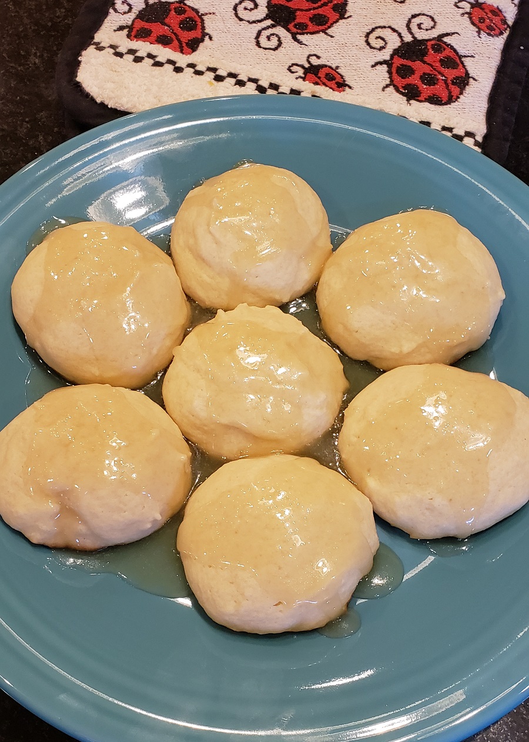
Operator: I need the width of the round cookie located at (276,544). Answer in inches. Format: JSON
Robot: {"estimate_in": 3.1}
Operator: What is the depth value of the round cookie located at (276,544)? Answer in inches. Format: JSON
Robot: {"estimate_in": 13.4}
